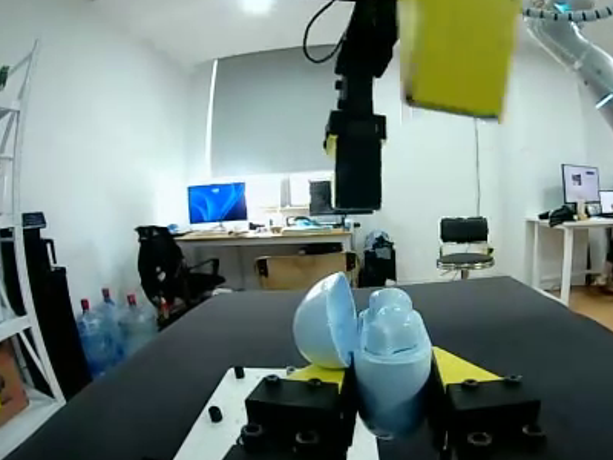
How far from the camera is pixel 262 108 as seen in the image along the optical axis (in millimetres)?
3048

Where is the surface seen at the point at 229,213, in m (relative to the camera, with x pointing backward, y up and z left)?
(-2.930, 0.144, 0.721)

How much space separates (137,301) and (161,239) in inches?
17.82

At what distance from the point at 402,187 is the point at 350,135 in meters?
2.77

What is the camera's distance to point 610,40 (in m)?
1.58

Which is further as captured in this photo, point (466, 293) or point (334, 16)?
point (334, 16)

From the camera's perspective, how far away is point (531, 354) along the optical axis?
28.5 centimetres

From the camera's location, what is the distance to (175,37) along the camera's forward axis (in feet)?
7.87

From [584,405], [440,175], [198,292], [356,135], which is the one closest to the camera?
[356,135]

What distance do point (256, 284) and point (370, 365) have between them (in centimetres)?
296.7

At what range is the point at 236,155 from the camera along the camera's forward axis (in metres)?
3.14

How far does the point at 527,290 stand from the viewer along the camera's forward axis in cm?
50.5

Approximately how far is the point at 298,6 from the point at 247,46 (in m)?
0.84

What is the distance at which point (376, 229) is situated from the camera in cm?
282.0

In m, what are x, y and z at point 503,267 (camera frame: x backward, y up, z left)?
(-2.542, -0.356, -1.778)

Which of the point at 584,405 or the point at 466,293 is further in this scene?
the point at 466,293

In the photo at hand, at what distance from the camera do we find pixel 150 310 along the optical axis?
180.4cm

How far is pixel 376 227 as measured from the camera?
9.252 feet

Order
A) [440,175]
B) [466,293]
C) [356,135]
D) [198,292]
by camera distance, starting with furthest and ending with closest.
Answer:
[440,175], [198,292], [466,293], [356,135]

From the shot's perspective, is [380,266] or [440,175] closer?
[380,266]

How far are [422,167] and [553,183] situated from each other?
4.214 feet

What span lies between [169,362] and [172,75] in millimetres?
3180

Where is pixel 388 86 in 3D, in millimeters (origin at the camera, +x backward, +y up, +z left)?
(-2746, 1349, -710)
